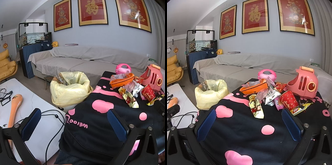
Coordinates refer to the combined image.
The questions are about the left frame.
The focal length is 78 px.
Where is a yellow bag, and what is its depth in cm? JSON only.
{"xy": [70, 89], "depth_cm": 38.3}
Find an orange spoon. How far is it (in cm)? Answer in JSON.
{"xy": [14, 107], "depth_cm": 37.5}
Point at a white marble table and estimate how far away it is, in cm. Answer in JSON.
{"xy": [33, 101], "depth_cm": 48.7}
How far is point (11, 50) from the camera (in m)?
3.230
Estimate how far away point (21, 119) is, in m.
0.346
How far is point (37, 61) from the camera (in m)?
1.596
